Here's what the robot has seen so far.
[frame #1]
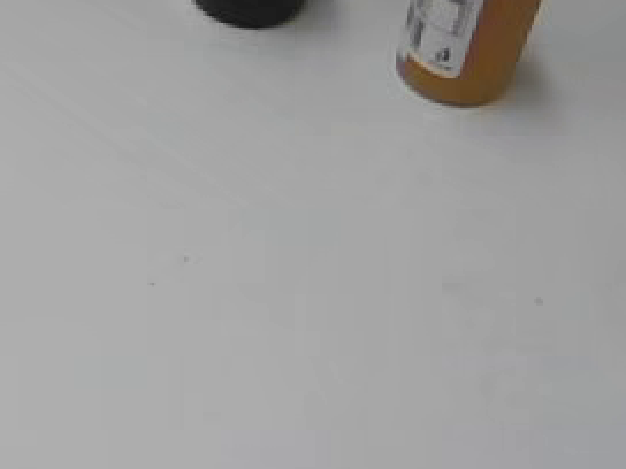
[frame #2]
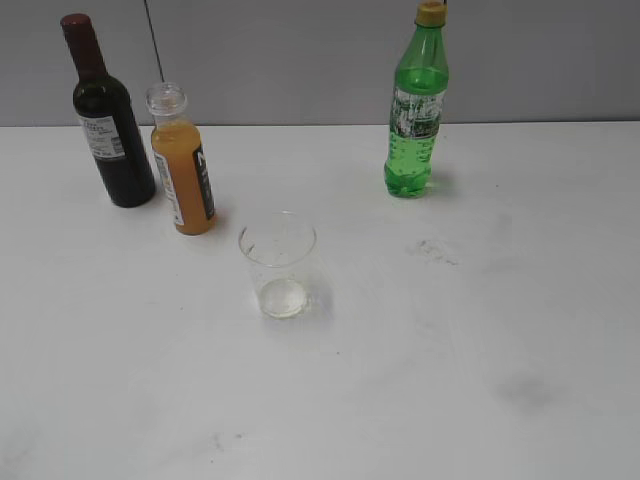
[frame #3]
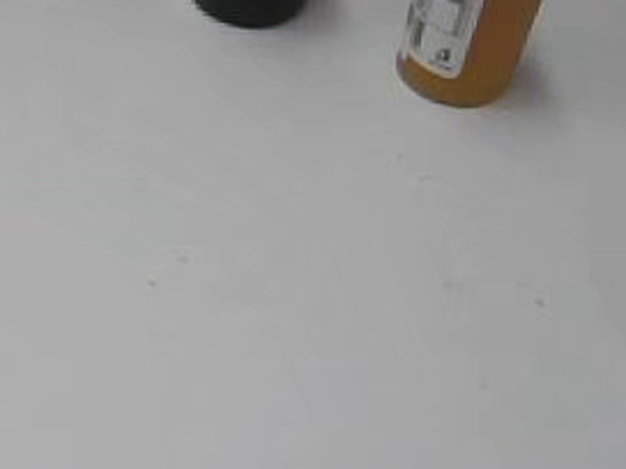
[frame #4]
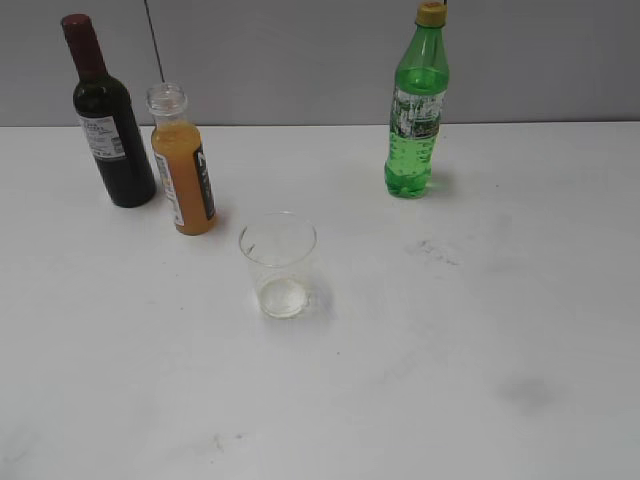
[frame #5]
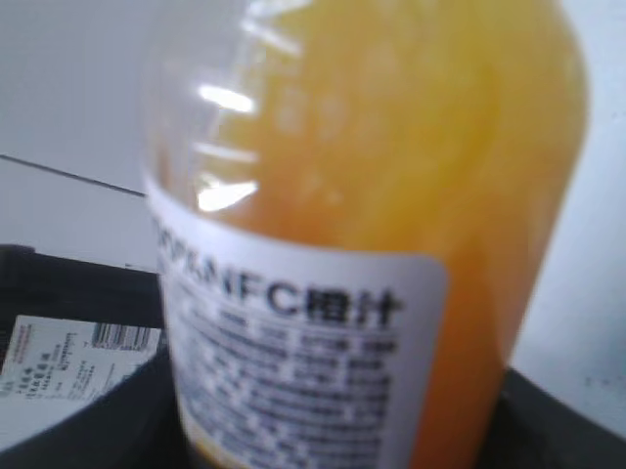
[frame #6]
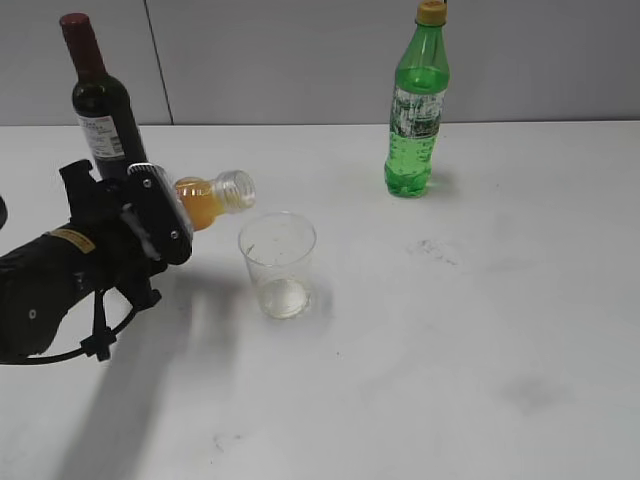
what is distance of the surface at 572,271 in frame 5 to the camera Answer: 148mm.
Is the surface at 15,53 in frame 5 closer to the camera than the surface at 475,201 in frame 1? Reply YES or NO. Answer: YES.
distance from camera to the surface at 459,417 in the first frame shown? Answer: 420mm.
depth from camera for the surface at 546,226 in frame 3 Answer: 495mm.
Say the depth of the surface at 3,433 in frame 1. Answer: 382mm.
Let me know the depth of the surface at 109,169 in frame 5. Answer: 396mm.
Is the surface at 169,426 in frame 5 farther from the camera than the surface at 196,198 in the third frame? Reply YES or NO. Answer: NO.
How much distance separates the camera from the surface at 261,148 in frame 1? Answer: 500mm.
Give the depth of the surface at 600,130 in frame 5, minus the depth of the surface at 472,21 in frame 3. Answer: -347mm.
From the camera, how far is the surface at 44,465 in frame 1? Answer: 377mm.
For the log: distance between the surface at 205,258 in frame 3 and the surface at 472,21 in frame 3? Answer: 156mm.
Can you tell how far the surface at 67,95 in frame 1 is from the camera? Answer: 503mm.
